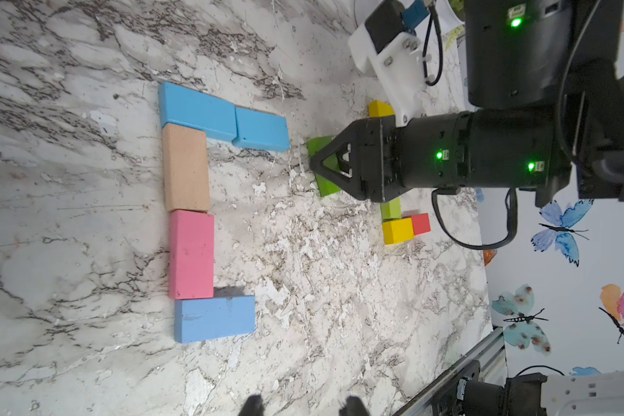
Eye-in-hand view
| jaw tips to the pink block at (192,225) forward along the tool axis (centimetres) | 13.3 |
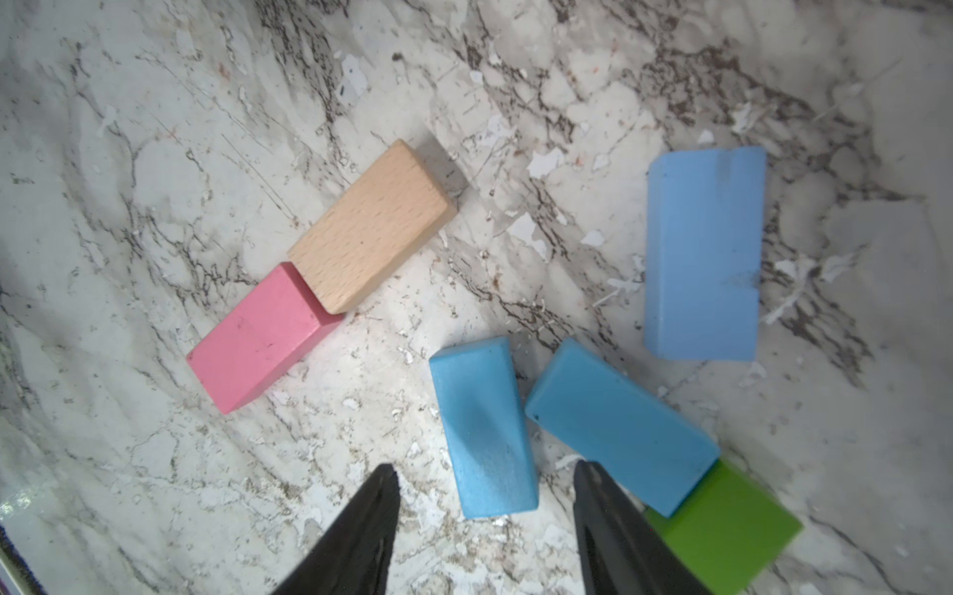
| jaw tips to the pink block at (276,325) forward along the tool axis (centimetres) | 4.8 |
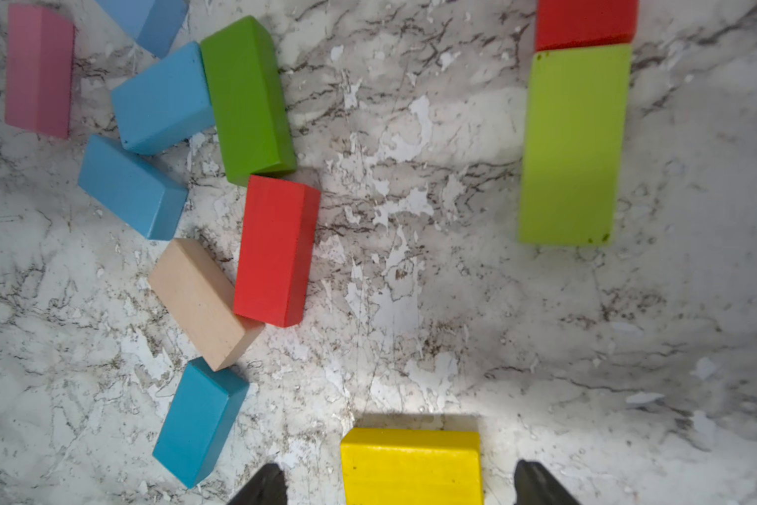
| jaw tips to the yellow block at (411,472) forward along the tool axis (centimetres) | 3.2 |
